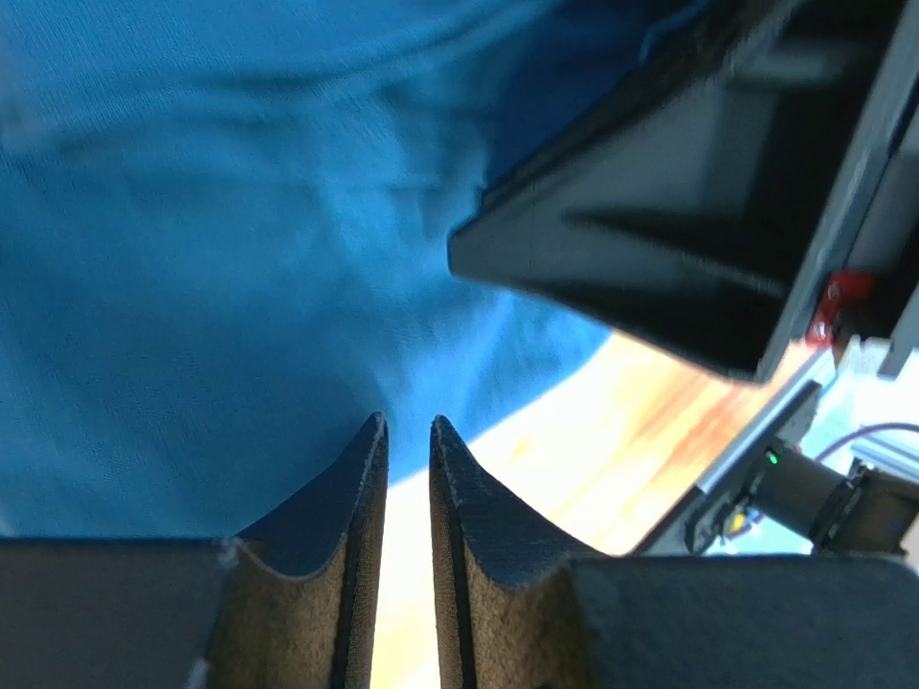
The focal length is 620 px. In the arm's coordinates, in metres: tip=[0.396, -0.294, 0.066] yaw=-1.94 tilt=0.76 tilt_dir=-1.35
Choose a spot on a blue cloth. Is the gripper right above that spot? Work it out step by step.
Blue cloth: at (131, 194)
Where the gripper would land: (332, 374)
Error right in the picture ≈ -0.041 m
Error up in the picture ≈ 0.053 m
Picture right, in the arm's axes = (cos(yaw), sin(yaw)) = (cos(-1.94), sin(-1.94)) = (-0.361, -0.933)
Picture up, in the arm's axes = (-sin(yaw), cos(yaw)) = (0.933, -0.361)
Move = error right × picture right + error up × picture up = -0.041 × (-0.361, -0.933) + 0.053 × (0.933, -0.361) = (0.064, 0.019) m
New position = tip + move = (0.396, -0.294) + (0.064, 0.019) = (0.460, -0.275) m
Length of the move = √(0.064² + 0.019²) = 0.067 m
Lined up (within 0.02 m)? 0.067 ≥ 0.02, so no
